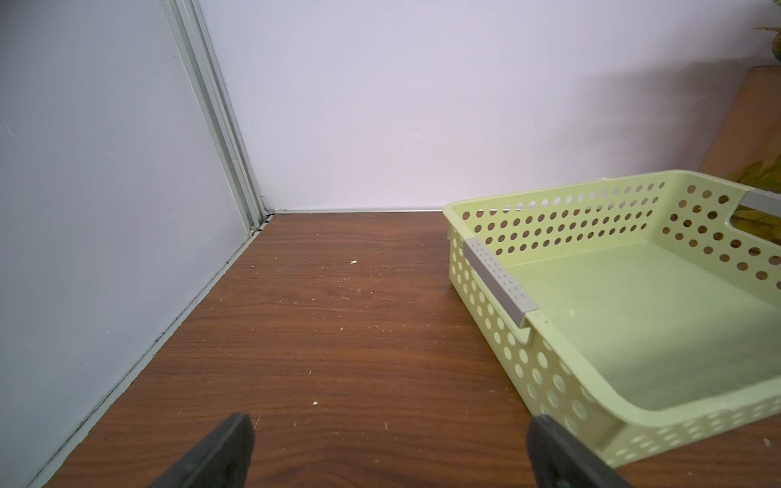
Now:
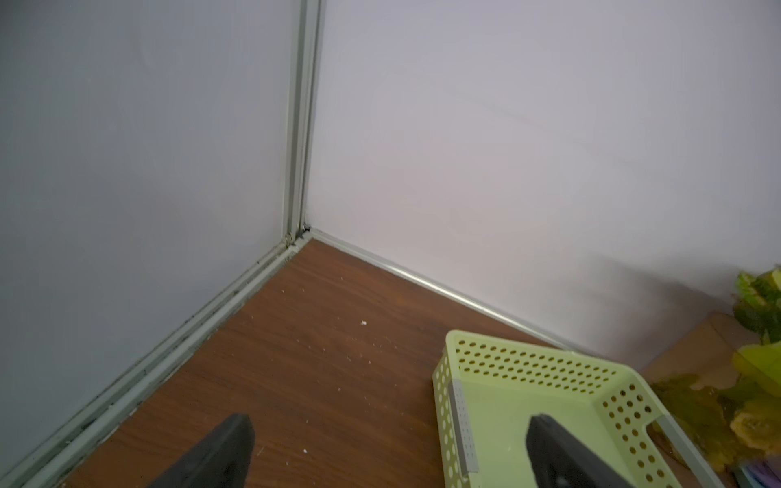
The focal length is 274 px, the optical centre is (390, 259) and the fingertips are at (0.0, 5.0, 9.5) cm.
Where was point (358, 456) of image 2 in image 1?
[386, 384]
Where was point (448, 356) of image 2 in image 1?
[452, 225]
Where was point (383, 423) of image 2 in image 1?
[407, 342]
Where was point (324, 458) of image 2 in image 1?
[342, 402]
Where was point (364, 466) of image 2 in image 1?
[397, 391]
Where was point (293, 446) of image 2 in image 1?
[298, 403]
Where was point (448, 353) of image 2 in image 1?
[452, 223]
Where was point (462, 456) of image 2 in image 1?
[507, 303]
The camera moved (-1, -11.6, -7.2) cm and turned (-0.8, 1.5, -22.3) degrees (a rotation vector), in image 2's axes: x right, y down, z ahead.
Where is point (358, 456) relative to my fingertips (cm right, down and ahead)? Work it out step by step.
Match in image 1: (386, 384)
Lens distortion: small, but non-square pixels can throw off triangulation
Estimated depth ≈ 29.4 cm
Right of the camera ≈ -3.5 cm
Down from the camera ≈ 19.7 cm
From the fingertips = (right, down, depth) − fingertips = (-3.5, 19.7, 29.4) − (0.0, 5.0, 9.5) = (-3.5, 14.7, 19.9) cm
Would the fingertips close on that exact spot? no
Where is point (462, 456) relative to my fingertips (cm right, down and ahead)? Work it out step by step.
Match in image 1: (507, 303)
Lens distortion: small, but non-square pixels can throw off triangulation
Estimated depth ≈ 26.1 cm
Right of the camera ≈ 6.8 cm
Down from the camera ≈ 17.5 cm
From the fingertips = (right, down, depth) − fingertips = (6.8, 17.5, 26.1) − (0.0, 5.0, 9.5) = (6.8, 12.5, 16.6) cm
Would the fingertips close on that exact spot? no
